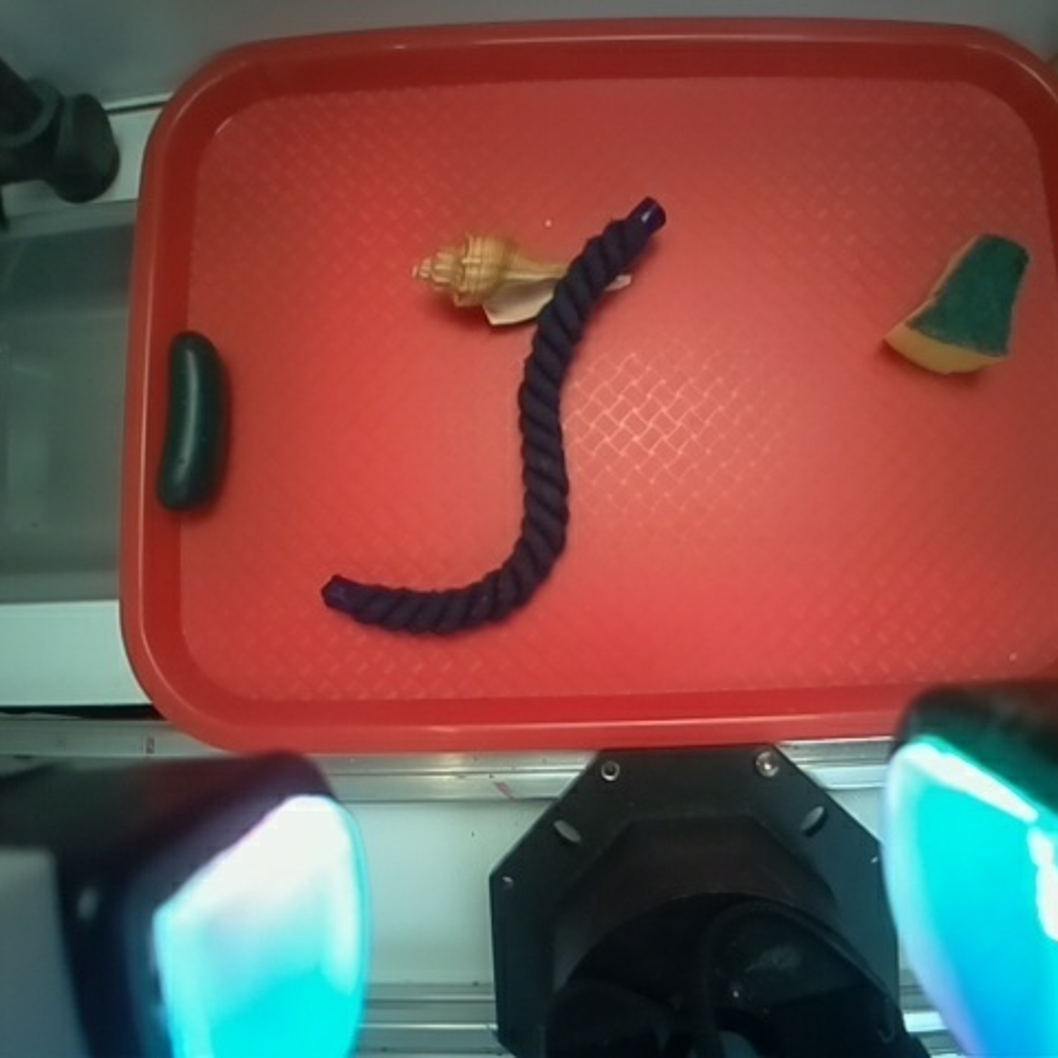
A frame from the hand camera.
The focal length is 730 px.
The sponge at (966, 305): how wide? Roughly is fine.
4 centimeters
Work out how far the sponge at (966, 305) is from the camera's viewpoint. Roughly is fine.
29 centimeters
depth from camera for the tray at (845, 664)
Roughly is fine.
29 centimeters
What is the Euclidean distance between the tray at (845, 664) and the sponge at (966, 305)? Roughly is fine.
15 centimeters
